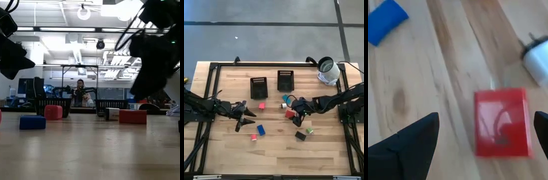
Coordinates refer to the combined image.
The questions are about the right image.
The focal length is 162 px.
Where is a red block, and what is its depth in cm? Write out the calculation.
Position in the image: (502, 121)
Edges: (499, 89), (503, 157)
Apparent size = sqrt((503 - 499)^2 + (157 - 89)^2) = 68 px
True size: about 5.5 cm
Depth = focal length * true size / apparent size = 162 * 5.5 / 68 = 13.1 cm
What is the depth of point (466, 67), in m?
0.18
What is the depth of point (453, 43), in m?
0.20
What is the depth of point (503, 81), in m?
0.17
